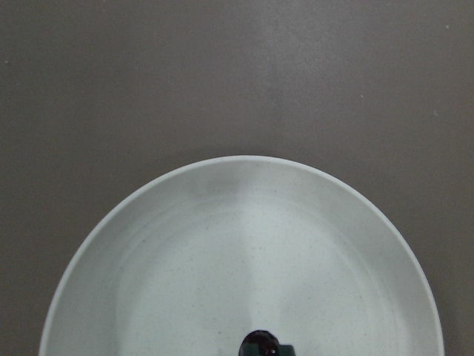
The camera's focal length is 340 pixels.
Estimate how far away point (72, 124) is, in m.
0.203
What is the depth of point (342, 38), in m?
0.233
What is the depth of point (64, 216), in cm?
19.4
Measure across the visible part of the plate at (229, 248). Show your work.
True span ≈ 17.1 cm
Opposite edges: (75, 255), (413, 255)
Span in the image = 413 - 75 = 338 px
